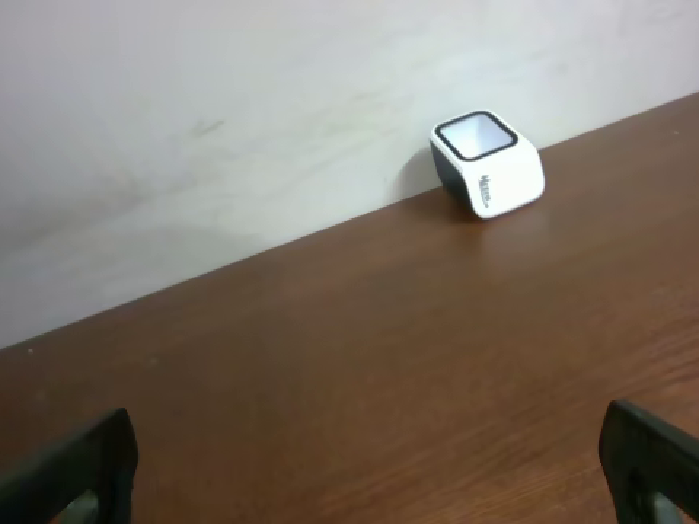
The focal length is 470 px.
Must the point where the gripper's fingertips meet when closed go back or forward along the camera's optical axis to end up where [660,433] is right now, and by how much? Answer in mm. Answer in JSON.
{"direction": "back", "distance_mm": 17}

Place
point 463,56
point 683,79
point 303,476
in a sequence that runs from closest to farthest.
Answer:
1. point 303,476
2. point 463,56
3. point 683,79

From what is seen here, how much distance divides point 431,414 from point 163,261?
44.6 cm

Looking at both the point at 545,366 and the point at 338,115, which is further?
the point at 338,115

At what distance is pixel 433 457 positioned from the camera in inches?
11.27

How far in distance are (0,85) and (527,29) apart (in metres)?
0.611

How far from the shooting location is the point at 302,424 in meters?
0.346

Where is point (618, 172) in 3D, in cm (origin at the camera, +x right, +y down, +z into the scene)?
(30.7, -10.2, 52.3)

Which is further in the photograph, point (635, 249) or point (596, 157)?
point (596, 157)

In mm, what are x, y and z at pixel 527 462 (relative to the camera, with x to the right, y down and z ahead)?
(102, 114, 263)

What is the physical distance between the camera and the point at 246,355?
1.459 feet

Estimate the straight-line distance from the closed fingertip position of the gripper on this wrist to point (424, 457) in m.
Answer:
0.216

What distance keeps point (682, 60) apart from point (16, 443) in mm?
905

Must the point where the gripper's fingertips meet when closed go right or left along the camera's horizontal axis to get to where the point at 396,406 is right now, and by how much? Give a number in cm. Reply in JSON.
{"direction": "right", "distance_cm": 3.0}

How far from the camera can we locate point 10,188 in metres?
0.567

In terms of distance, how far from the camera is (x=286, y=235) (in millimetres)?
645

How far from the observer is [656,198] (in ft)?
1.481

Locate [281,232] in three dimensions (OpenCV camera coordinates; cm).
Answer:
(-9.0, -4.0, 64.1)

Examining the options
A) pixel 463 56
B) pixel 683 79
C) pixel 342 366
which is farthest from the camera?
pixel 683 79

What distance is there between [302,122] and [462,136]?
7.69 inches

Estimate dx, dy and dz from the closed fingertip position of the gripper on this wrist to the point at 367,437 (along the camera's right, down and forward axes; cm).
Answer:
(0.9, 8.4, 22.1)

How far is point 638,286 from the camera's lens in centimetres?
35.5

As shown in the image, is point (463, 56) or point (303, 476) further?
point (463, 56)

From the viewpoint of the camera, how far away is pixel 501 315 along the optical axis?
1.243 feet

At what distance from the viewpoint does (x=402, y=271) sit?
48.7 centimetres

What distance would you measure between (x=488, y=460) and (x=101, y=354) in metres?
0.444

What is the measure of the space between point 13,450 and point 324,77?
0.492 metres
